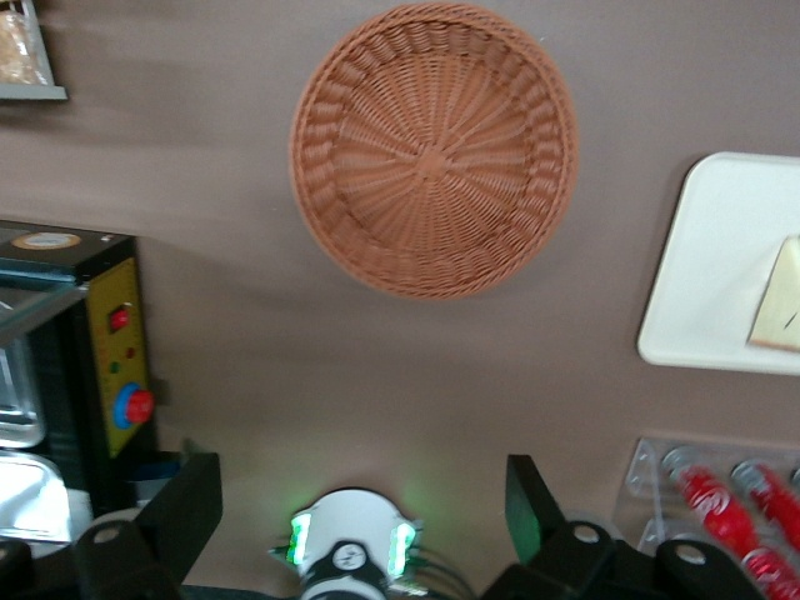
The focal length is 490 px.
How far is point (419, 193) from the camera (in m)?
0.554
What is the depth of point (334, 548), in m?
0.647
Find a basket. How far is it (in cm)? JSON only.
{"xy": [434, 140], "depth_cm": 53.2}
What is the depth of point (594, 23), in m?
0.492
